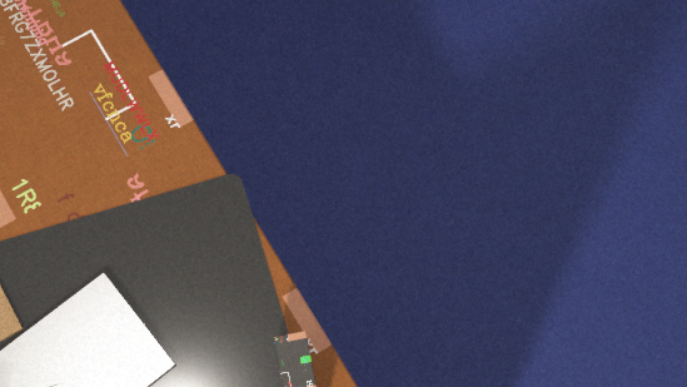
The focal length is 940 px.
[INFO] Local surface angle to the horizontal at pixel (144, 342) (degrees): 0 degrees
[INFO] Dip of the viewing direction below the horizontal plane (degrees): 74 degrees
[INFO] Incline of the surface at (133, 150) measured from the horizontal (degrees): 0 degrees
